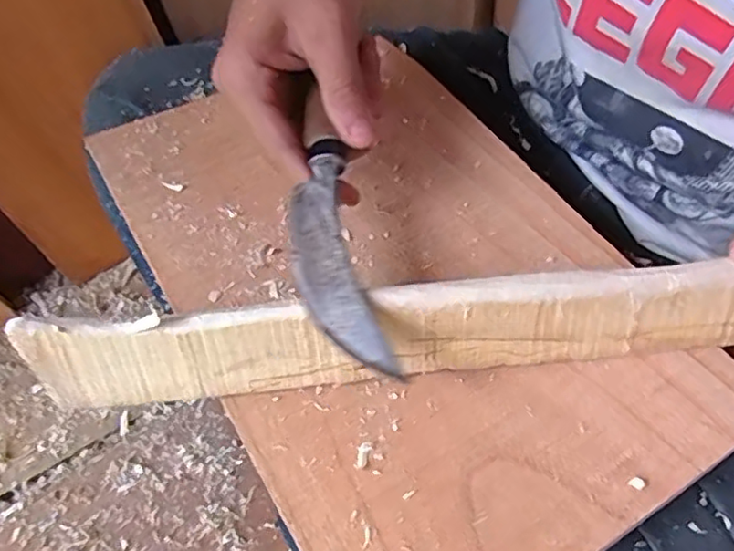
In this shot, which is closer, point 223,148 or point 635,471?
point 635,471

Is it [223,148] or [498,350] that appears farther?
[223,148]

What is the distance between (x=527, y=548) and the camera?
22.5 centimetres

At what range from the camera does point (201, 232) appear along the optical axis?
0.33 meters

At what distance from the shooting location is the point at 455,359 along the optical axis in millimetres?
266

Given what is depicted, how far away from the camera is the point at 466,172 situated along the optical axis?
349 millimetres

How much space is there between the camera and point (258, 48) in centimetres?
29.1

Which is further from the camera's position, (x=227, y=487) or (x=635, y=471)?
(x=227, y=487)

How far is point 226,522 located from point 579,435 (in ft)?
1.06

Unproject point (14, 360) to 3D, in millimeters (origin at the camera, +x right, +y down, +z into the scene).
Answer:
(-306, 77, 558)

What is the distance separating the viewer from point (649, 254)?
36.2cm

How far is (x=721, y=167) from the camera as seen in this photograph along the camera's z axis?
0.30m

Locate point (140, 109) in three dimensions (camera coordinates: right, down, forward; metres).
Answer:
(-0.142, -0.103, 0.415)

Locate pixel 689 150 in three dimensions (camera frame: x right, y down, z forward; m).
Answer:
(0.161, -0.061, 0.305)

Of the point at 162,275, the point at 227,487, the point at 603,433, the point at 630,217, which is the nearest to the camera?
the point at 603,433

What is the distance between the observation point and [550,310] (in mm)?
256

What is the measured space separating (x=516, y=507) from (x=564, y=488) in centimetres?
2.2

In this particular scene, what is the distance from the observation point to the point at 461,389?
26.7 centimetres

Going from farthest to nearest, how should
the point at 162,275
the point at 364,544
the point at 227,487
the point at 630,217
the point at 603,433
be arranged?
1. the point at 227,487
2. the point at 630,217
3. the point at 162,275
4. the point at 603,433
5. the point at 364,544

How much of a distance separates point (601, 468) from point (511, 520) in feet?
0.14

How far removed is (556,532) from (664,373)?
0.301 feet

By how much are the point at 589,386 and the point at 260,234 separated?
178 mm

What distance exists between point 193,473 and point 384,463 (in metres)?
0.30
